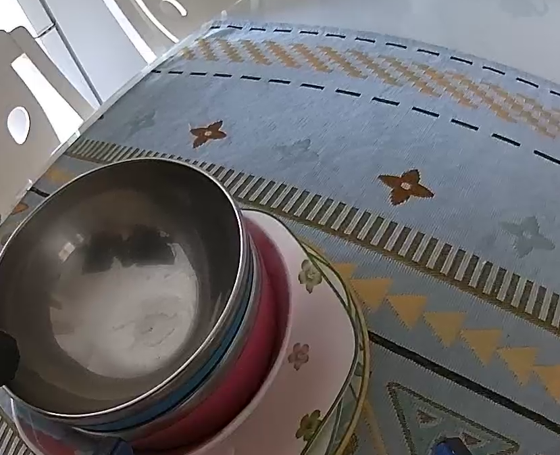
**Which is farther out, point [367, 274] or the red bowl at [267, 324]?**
Point [367, 274] is more distant.

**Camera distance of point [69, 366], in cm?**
Point [69, 366] sits about 15.5cm away.

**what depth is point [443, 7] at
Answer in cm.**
Looks like 53.1cm.

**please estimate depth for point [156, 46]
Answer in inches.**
Approximately 24.8in.

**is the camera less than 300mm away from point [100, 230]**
Yes

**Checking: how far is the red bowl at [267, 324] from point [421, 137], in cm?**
I get 25.4cm.

